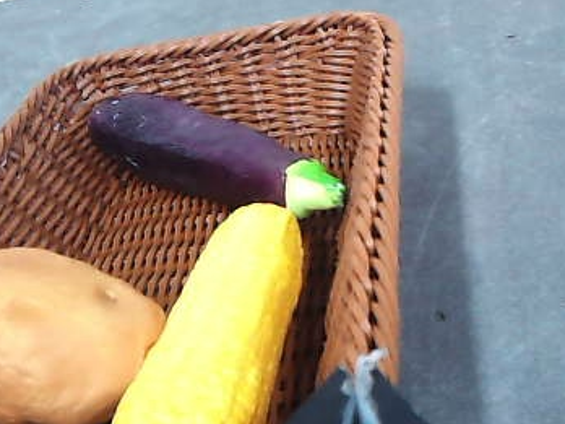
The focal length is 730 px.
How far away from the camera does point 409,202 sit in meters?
0.348

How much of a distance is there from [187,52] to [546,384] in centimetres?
25.6

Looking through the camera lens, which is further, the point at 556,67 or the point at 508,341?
the point at 556,67

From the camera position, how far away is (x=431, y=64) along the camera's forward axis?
455 mm

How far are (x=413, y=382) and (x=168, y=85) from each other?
0.743 ft

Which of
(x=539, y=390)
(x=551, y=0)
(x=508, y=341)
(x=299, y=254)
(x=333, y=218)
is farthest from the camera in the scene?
(x=551, y=0)

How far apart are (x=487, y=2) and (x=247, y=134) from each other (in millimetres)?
255

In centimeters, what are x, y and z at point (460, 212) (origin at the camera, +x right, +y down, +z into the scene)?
(8.2, 0.0, 33.1)

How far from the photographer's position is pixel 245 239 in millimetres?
271

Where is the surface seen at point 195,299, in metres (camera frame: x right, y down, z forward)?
(-0.029, 0.029, 0.248)

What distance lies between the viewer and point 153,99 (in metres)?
0.384

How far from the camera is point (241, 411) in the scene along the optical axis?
0.702ft

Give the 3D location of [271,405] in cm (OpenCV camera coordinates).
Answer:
(-0.3, 6.4, 24.0)

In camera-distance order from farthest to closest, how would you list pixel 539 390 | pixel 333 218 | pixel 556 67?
pixel 556 67
pixel 333 218
pixel 539 390

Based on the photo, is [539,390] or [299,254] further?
[299,254]

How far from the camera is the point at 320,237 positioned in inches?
12.86

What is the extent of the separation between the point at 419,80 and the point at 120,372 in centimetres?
27.8

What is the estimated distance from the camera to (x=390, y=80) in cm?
31.8

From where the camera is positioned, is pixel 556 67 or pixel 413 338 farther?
pixel 556 67

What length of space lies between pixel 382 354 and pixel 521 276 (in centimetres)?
14.5

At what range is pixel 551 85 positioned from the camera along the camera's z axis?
39.9cm

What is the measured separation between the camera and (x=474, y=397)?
0.248 meters

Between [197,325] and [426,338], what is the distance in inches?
3.62
